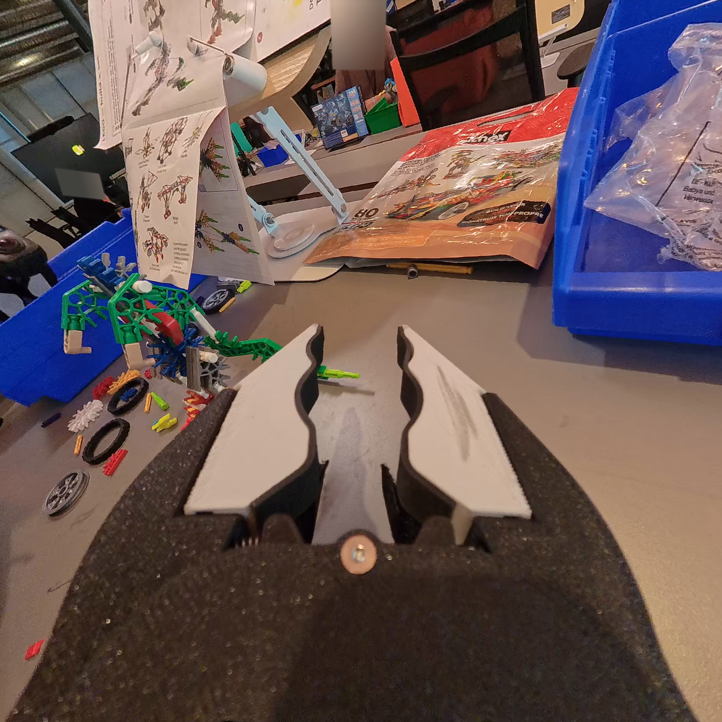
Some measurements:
1. I need to know which is nearer the camera, the red bag at <449, 203> or the grey table at <449, 312>.
The red bag at <449, 203> and the grey table at <449, 312> differ in depth, and the closer of them is the grey table.
2. I'd like the distance from the camera to the surface at <548, 477>. No need to be exact.
From the lens, the surface at <548, 477> is about 7 centimetres away.
3. Taking depth into account, what's the distance between the instruction sheet at <172, 156> and the grey table at <449, 312>? No need to be exact.
The distance of the instruction sheet at <172, 156> from the grey table at <449, 312> is about 26 centimetres.
4. Not the pixel distance, the real one: how far is the surface at <697, 350> from the red bag at <449, 203>? No need to be exact.
Going straight from the surface at <697, 350> to the red bag at <449, 203> covers 25 centimetres.
5. Between the instruction sheet at <172, 156> and the surface at <471, 93>, what's closest to the camera?
For the instruction sheet at <172, 156> versus the surface at <471, 93>, closer to the camera is the instruction sheet at <172, 156>.
6. Depth check: which is nearer the camera, the surface at <117, 557> or the surface at <584, 245>?
Comparing the surface at <117, 557> and the surface at <584, 245>, the smaller distance from the camera belongs to the surface at <117, 557>.
7. Which is closer: the surface at <697, 350>, the surface at <70, 324>?
Of the surface at <697, 350> and the surface at <70, 324>, the one in front from the camera's view is the surface at <697, 350>.
8. What distance separates the surface at <117, 557> from the surface at <70, 324>? No need to be exact.
The direct distance between the surface at <117, 557> and the surface at <70, 324> works out to 20 centimetres.
